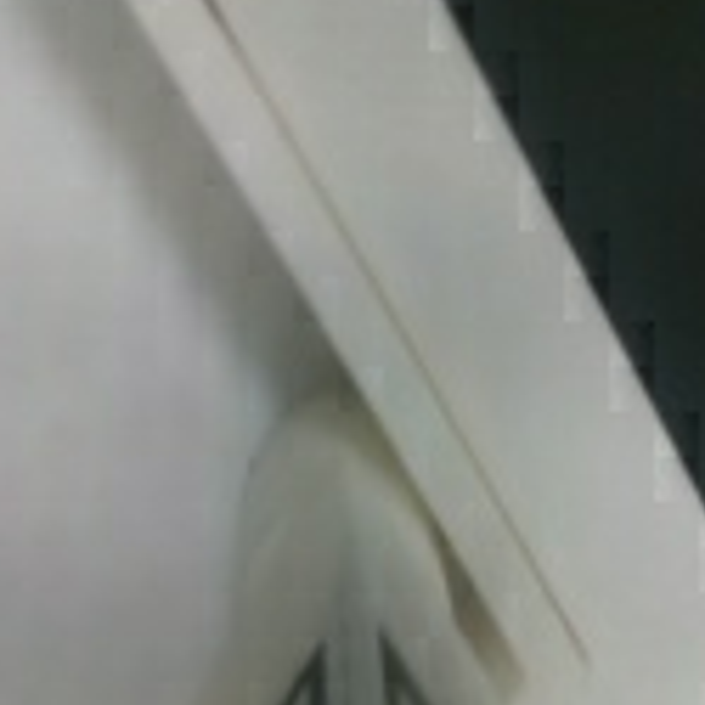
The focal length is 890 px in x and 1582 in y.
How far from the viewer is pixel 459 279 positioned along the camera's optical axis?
11.8 cm

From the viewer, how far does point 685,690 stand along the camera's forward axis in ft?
0.428

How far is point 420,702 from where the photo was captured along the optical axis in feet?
0.309

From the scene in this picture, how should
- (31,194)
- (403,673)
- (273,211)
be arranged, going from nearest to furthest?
(403,673), (273,211), (31,194)

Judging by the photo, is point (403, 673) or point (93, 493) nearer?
point (403, 673)

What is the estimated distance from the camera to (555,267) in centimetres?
11.9

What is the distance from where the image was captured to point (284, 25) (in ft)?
0.368

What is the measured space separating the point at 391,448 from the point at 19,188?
61 millimetres

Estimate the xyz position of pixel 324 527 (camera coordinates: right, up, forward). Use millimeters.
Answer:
(-4, -13, 114)

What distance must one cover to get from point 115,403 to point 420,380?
0.174 feet

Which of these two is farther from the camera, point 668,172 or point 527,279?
point 668,172

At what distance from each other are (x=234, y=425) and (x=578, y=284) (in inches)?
2.27

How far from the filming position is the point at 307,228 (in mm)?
116

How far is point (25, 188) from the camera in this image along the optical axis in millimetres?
139

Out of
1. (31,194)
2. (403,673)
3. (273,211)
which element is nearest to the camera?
(403,673)

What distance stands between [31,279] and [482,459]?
72 millimetres

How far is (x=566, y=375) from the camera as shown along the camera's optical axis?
121mm

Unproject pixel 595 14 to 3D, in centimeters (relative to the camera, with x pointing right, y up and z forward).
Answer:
(3.8, 3.0, 14.1)

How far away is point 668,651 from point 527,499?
26 mm

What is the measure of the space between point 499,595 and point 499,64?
0.157 ft

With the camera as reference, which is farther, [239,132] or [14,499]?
[14,499]

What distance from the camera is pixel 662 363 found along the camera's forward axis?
15.1 centimetres

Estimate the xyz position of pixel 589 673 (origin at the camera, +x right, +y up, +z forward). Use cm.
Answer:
(3.5, -2.7, 12.9)
